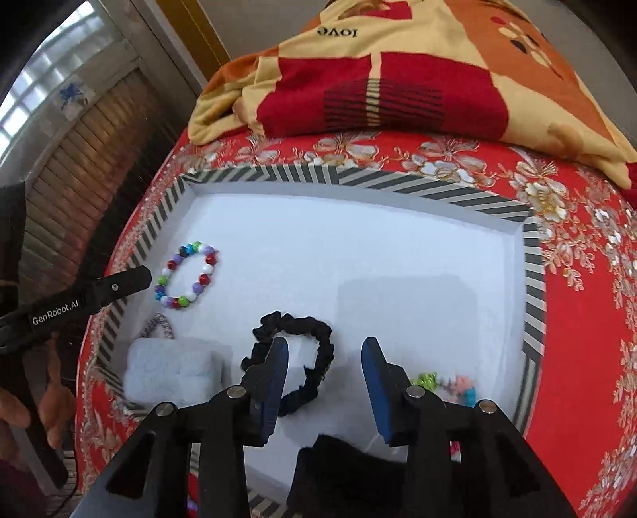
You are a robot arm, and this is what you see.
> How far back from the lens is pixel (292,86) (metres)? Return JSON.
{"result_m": 0.23}
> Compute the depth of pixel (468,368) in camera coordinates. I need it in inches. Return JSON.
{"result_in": 5}
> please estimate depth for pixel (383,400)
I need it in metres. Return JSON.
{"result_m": 0.08}
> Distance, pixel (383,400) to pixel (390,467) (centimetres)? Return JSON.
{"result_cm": 7}
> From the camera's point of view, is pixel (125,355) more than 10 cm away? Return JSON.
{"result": true}
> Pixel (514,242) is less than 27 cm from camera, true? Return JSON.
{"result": true}
